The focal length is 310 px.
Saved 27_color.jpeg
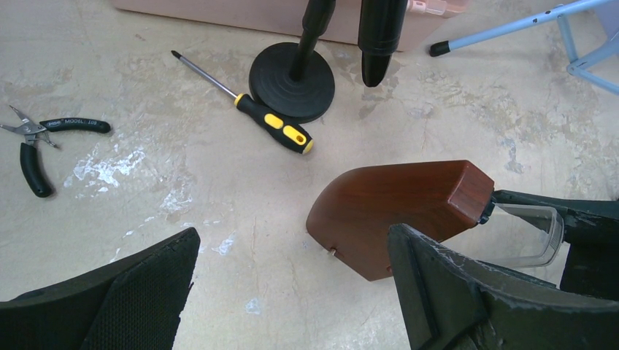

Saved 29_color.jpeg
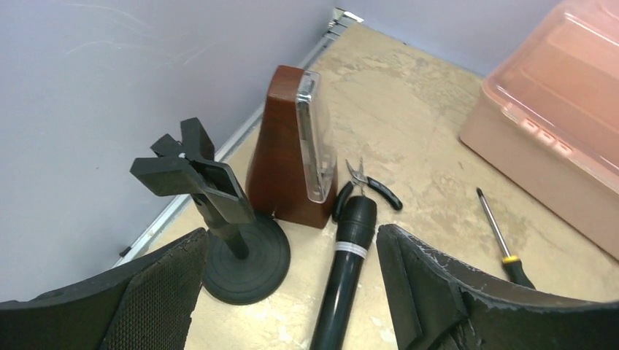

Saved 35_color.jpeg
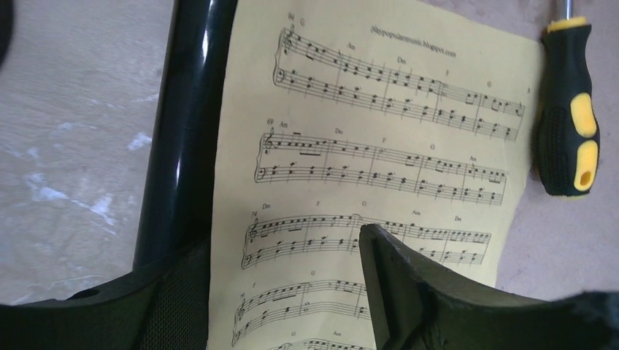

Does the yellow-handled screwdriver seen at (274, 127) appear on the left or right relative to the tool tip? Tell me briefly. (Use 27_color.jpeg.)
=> Left, I think.
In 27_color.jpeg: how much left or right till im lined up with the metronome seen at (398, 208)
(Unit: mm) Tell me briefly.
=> About 69 millimetres right.
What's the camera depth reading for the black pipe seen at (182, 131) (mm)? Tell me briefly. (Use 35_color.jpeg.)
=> Depth: 129 millimetres.
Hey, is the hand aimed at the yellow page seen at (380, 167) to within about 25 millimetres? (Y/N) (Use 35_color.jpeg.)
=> N
